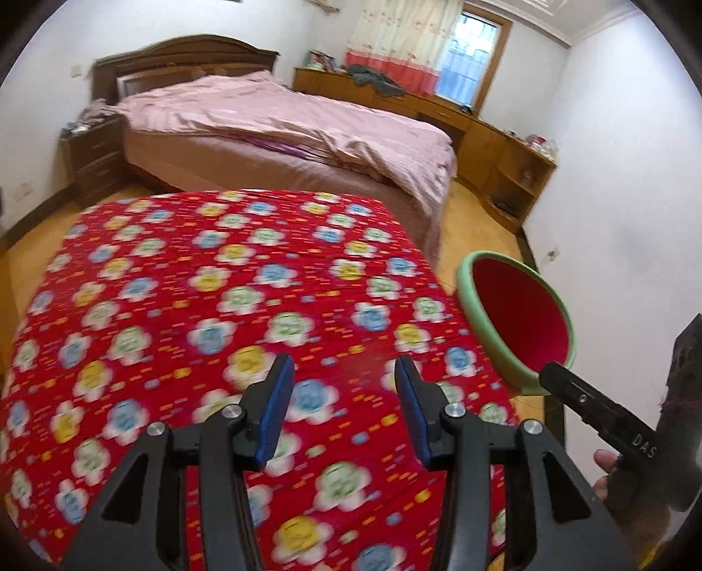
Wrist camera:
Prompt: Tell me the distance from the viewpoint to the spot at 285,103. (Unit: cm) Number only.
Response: 145.8

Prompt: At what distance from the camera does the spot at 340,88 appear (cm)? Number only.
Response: 257.5

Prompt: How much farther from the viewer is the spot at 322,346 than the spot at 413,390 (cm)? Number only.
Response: 15.3

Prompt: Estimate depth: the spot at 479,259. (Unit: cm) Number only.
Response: 40.4

